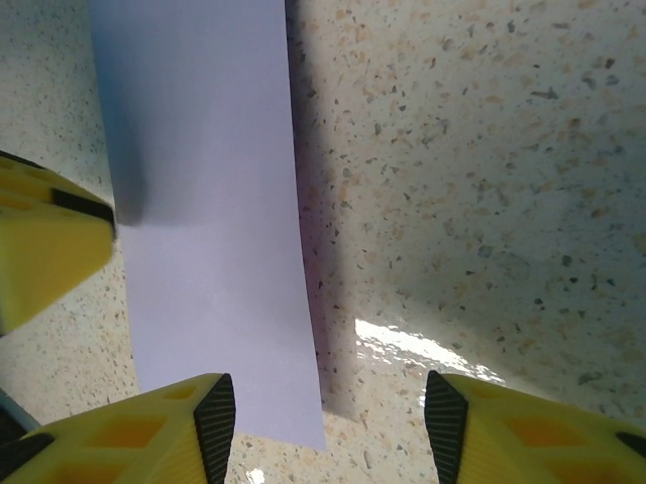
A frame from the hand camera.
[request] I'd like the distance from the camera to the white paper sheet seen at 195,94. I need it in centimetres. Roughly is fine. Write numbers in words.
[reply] fifteen centimetres
